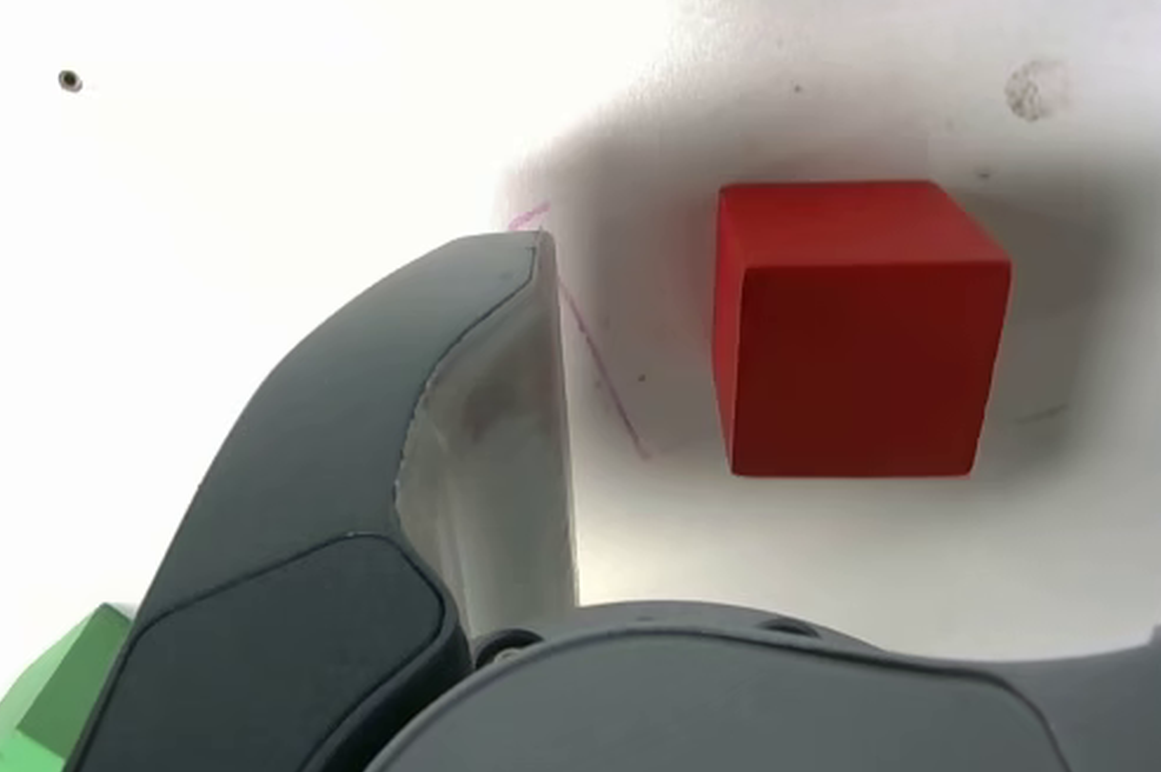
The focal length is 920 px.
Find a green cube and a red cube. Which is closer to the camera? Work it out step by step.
Green cube: pixel (20, 761), depth ≈ 20.5 cm
Red cube: pixel (860, 325), depth ≈ 14.2 cm
Depths: 14.2 < 20.5
Closer: red cube
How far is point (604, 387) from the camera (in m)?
0.196
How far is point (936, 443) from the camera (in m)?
0.150
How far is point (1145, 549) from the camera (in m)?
0.205
